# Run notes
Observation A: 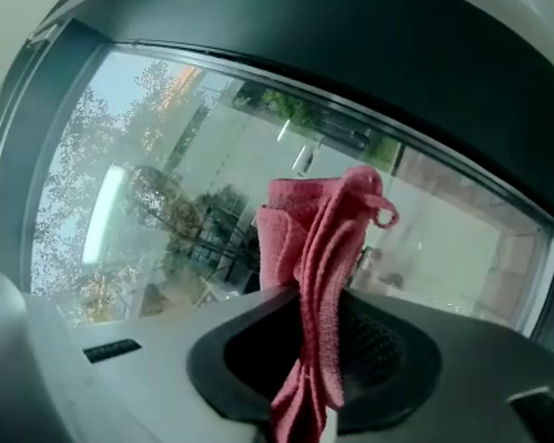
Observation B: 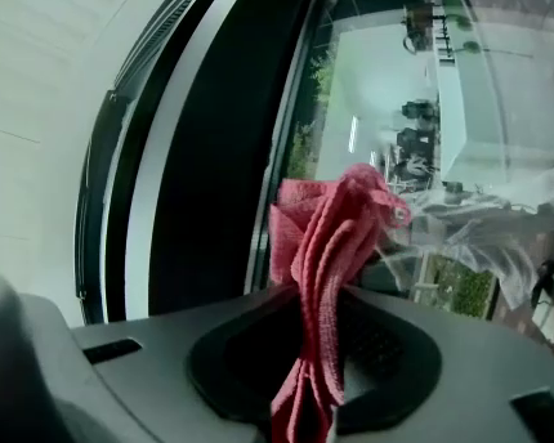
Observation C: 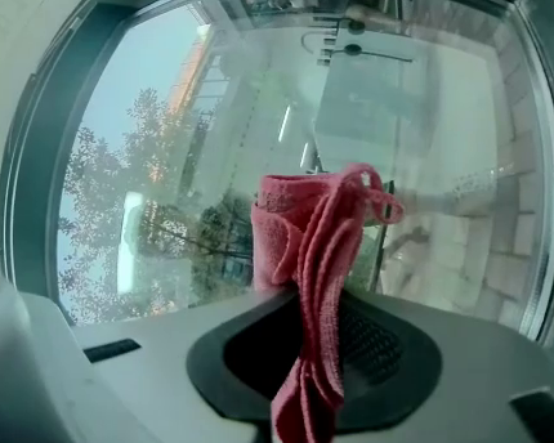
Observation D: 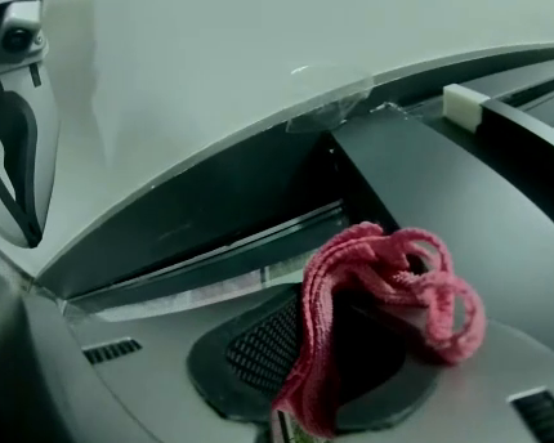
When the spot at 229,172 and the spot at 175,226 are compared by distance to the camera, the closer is the spot at 229,172.
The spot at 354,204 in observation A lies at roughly 9.2cm from the camera.
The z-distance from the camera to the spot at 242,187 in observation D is 18.2cm.
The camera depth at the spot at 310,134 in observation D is 15.3cm.
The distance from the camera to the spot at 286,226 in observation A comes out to 10.7cm.
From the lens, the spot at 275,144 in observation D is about 16.0cm away.
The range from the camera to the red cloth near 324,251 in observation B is 9.4cm.
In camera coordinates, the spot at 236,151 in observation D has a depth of 16.6cm.
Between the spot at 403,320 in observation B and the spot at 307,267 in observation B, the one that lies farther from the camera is the spot at 307,267 in observation B.
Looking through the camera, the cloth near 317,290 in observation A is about 9.4cm away.
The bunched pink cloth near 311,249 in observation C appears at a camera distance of 9.7cm.
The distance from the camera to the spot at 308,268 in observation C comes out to 9.7cm.
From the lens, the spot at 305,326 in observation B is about 9.3cm away.
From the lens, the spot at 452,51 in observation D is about 10.2cm away.
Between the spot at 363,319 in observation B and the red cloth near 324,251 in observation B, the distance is 3.7cm.
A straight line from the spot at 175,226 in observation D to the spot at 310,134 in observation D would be 16.8cm long.
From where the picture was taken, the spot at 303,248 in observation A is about 10.3cm away.
